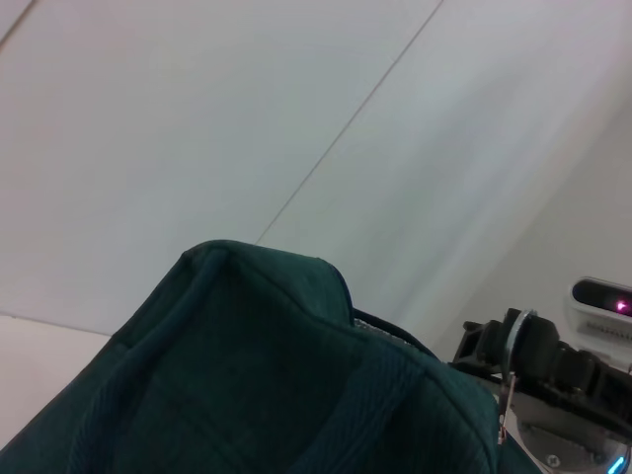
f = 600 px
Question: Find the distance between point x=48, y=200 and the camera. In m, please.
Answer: 0.457 meters

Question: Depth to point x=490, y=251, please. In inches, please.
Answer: 59.6 inches

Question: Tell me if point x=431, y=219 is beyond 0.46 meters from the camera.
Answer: yes

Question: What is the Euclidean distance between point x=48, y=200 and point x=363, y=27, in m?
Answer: 0.354 meters

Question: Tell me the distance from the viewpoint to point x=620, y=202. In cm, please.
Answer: 164.7 centimeters

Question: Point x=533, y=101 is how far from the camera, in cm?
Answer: 110.7 centimeters

